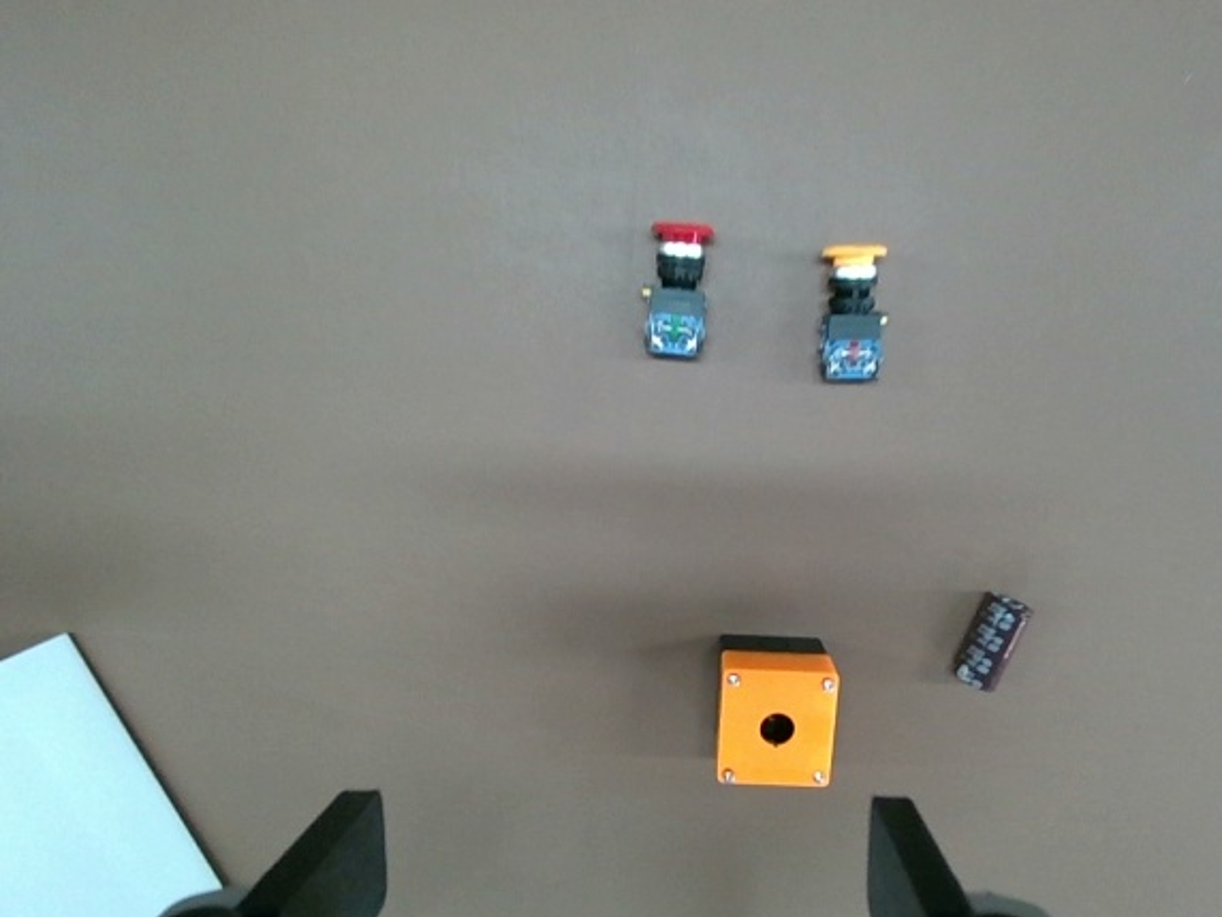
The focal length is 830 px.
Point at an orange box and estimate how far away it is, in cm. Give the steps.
Position in the image: (780, 682)
Endpoints: (776, 785), (780, 638)
Size in the image = sqrt((780 - 776)^2 + (785 - 638)^2) = 147 px
Real size: about 9.5 cm
Distance = focal length * real size / size in the image = 830 * 9.5 / 147 = 53.6 cm
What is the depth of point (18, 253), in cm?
51.4
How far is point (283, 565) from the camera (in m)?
0.559
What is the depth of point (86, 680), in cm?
55.7
